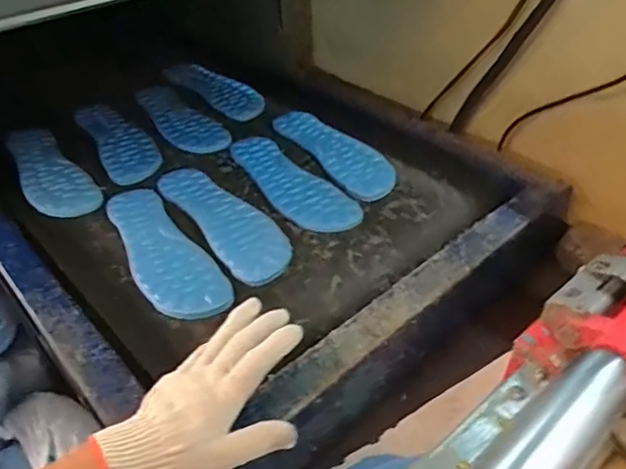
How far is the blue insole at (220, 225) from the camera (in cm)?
67.9
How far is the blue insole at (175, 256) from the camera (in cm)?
63.4
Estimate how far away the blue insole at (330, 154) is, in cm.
79.8
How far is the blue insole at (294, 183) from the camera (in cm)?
73.2
